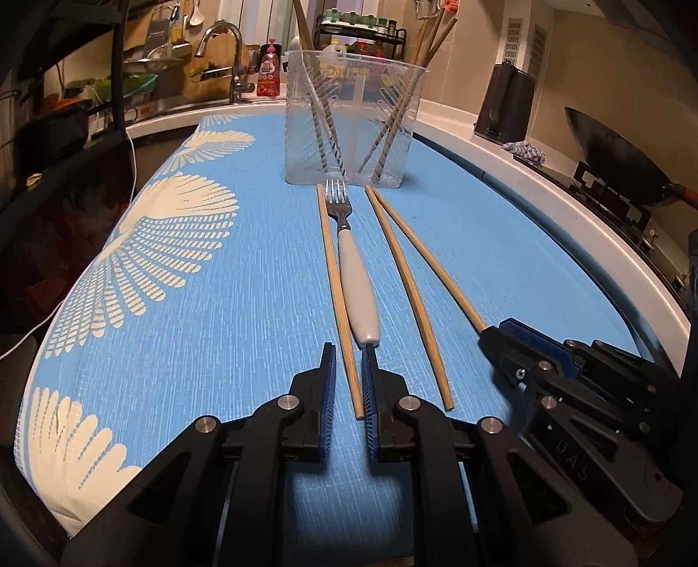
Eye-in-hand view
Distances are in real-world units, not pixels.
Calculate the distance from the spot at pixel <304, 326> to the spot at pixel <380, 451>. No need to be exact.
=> 9 cm
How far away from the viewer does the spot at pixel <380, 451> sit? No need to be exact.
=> 6 cm
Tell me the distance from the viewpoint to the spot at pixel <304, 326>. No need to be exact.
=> 15 cm
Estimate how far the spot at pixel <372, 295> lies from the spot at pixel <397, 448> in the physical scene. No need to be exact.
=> 10 cm
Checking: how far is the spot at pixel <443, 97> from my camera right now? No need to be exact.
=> 76 cm
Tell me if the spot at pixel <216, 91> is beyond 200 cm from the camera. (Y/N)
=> N
